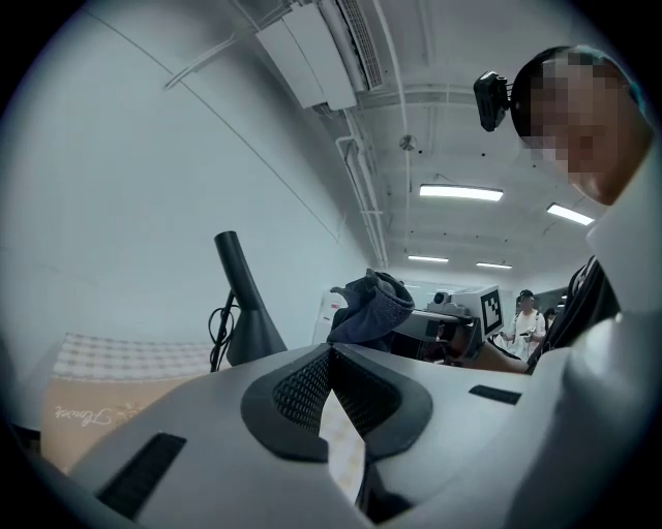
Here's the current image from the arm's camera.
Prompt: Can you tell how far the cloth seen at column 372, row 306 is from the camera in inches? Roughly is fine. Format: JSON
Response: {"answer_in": 6}

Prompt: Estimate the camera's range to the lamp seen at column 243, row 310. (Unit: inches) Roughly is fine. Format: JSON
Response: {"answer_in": 10}

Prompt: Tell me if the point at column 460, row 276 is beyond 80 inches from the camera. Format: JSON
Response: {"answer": true}

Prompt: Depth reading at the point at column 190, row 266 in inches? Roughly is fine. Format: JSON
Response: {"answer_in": 29}

